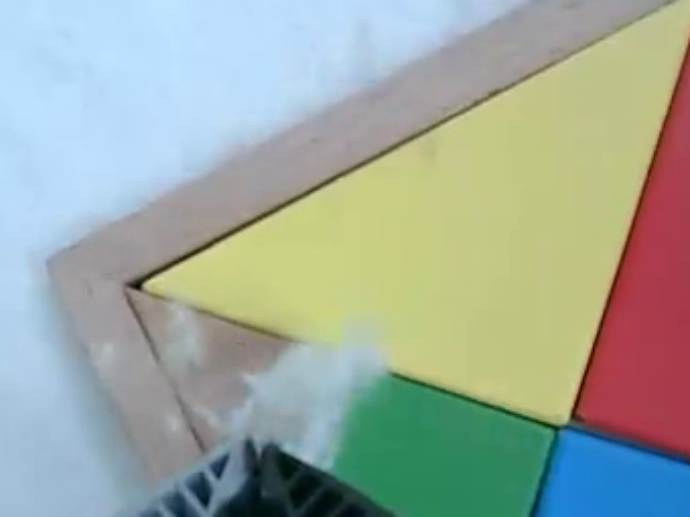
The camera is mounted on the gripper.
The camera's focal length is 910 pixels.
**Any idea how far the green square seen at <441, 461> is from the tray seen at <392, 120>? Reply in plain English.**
The direct distance between the green square seen at <441, 461> and the tray seen at <392, 120> works out to 53 millimetres.

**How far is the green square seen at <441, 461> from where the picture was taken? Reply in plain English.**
The camera sees the green square seen at <441, 461> at a depth of 138 millimetres.

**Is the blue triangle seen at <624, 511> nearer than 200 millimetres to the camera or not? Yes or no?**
yes

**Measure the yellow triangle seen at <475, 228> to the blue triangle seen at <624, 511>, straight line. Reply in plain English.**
The distance from the yellow triangle seen at <475, 228> to the blue triangle seen at <624, 511> is 47 millimetres.

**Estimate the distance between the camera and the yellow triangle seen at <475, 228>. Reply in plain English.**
From the lens, the yellow triangle seen at <475, 228> is about 142 millimetres away.

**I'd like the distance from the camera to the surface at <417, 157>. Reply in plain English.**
The camera depth at the surface at <417, 157> is 144 millimetres.

